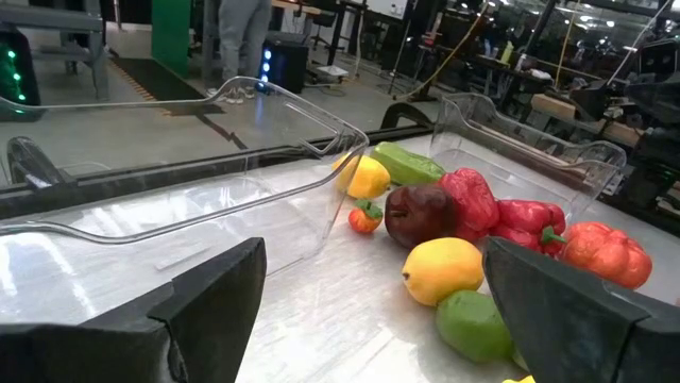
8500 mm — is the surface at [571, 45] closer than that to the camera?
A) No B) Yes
B
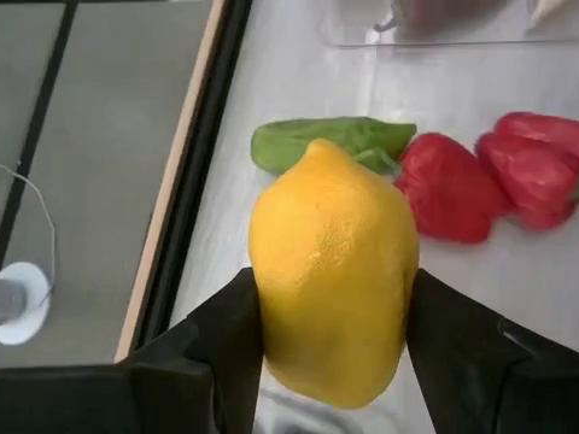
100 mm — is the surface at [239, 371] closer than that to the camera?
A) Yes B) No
A
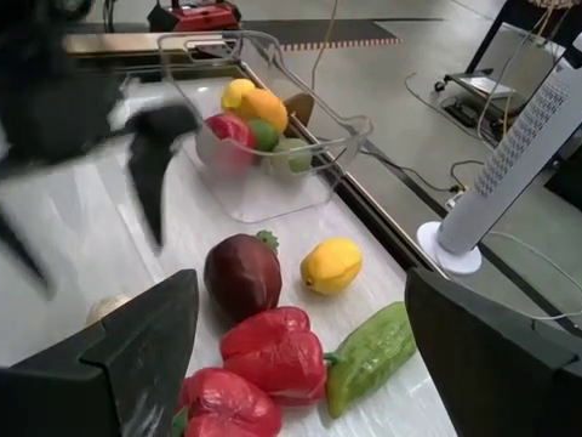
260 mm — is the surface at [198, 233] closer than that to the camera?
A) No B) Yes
A
